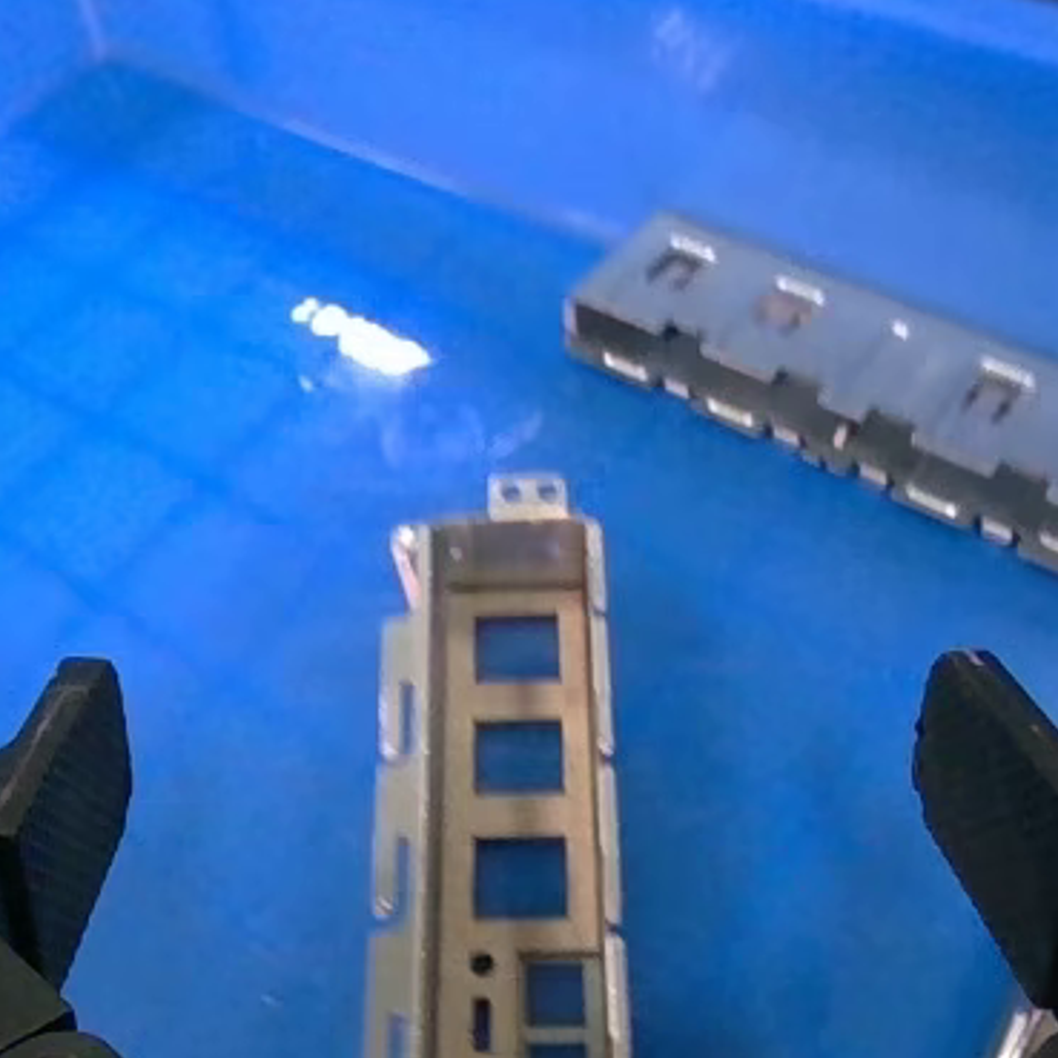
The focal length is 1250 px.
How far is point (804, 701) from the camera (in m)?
0.197
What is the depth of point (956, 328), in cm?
20.7
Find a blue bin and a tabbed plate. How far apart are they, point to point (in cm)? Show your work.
Blue bin: pixel (950, 75), depth: about 18.9 cm
Tabbed plate: pixel (893, 402), depth: about 20.1 cm
Gap across the image: about 4.8 cm
Depth gap = 20.1 - 18.9 = 1.2 cm
Total distance = sqrt(gap across the image^2 + depth gap^2) = sqrt(4.8^2 + 1.2^2) = 4.9 cm
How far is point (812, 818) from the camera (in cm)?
18.7
